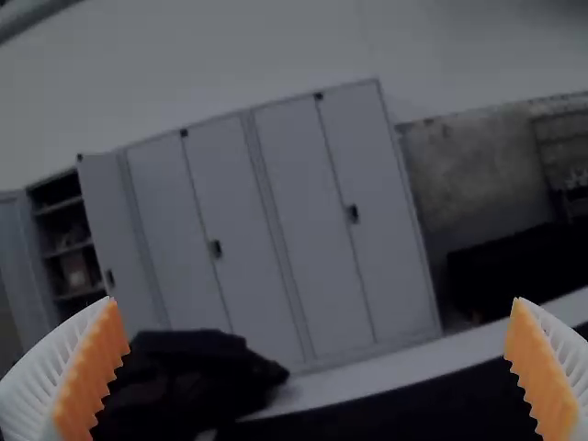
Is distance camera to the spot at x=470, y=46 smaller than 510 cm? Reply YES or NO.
YES
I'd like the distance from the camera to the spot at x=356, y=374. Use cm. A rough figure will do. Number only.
105
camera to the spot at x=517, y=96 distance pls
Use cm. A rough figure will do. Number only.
363
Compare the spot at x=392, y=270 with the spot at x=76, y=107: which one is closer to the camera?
spot at x=392, y=270
